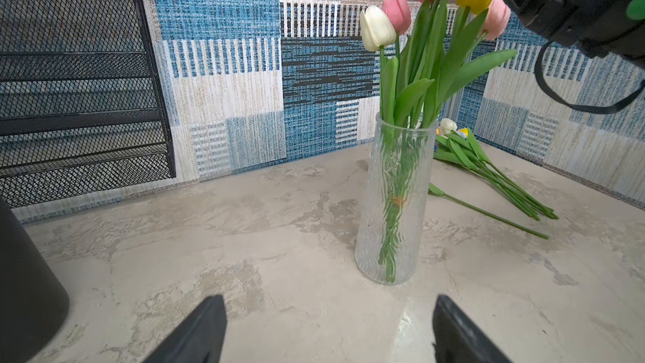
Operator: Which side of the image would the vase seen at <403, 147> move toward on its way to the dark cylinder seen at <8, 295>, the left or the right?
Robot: Left
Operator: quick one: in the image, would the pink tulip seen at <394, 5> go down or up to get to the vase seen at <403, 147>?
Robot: Down
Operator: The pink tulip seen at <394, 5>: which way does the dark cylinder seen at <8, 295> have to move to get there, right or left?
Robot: Right
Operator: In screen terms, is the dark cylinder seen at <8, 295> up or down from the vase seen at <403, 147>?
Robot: Down
